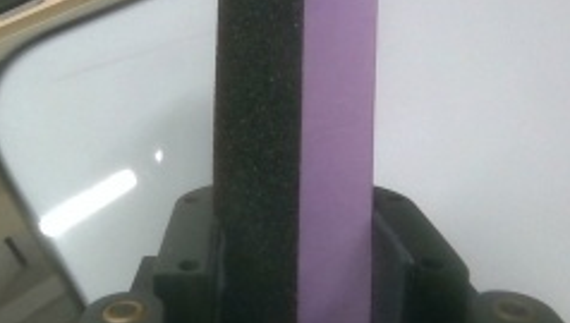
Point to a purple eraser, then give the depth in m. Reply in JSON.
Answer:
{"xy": [295, 171], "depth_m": 0.086}

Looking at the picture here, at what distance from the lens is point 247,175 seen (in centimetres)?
8.6

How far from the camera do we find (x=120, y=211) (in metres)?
0.17

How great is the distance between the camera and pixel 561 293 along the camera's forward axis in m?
0.21

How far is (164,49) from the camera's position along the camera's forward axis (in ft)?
0.63

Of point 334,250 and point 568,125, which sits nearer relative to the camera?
point 334,250

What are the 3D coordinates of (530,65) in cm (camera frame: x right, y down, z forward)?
(10.4, -4.0, 23.3)

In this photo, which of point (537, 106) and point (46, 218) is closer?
point (46, 218)

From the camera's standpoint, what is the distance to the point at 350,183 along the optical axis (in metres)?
0.09

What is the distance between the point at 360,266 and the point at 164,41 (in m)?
0.14

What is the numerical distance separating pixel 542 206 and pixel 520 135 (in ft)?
0.10

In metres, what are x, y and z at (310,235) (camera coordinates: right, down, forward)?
(0.004, 0.012, 0.084)

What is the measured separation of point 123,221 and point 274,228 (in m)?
0.10

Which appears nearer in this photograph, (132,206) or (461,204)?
(132,206)

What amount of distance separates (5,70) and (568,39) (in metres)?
0.23

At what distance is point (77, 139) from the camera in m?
0.17

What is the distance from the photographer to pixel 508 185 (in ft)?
0.70

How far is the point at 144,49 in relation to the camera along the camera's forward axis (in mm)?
189
